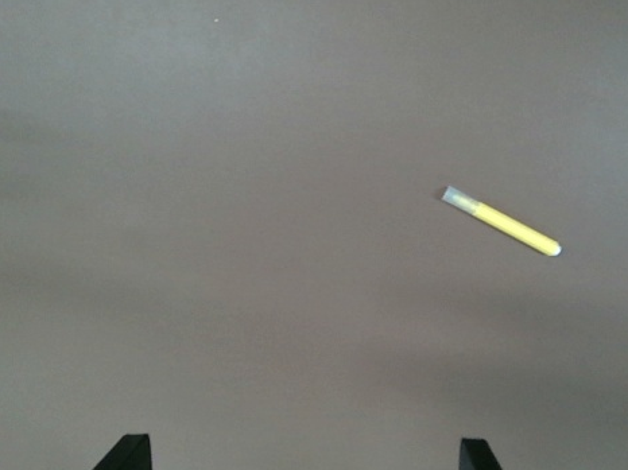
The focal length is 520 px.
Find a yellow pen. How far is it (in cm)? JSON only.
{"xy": [503, 220], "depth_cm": 52.9}
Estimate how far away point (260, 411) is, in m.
0.595
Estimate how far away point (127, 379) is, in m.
0.595
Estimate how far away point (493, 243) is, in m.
0.540
